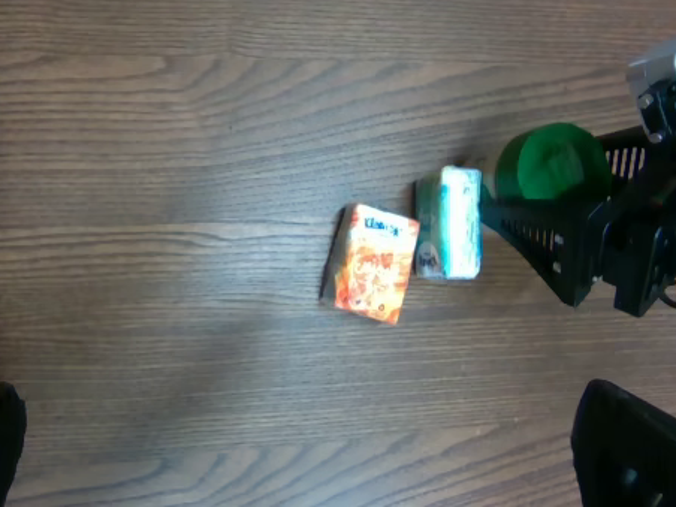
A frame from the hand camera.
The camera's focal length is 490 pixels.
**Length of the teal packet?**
7.5 cm.

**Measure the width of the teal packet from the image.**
4.1 cm.

